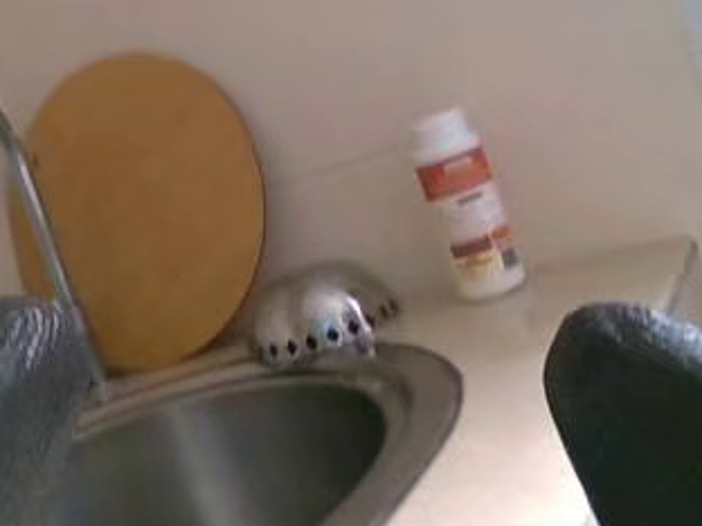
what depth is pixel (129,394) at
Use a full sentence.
The range from the camera to pixel (129,394) is 73.5 cm.
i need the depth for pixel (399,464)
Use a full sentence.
Pixel (399,464) has a depth from the camera of 41.9 cm.
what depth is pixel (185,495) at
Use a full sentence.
The distance between the lens and pixel (185,495) is 69.2 cm.
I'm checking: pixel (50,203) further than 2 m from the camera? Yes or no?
No.
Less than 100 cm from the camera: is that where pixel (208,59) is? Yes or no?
Yes.
